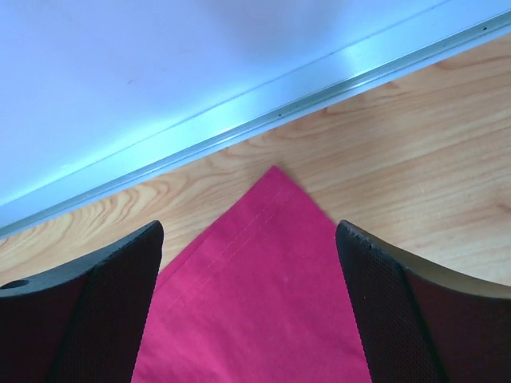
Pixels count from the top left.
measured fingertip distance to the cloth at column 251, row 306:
3.4 inches
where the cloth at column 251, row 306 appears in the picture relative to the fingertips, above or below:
below
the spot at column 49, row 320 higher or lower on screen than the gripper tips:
lower
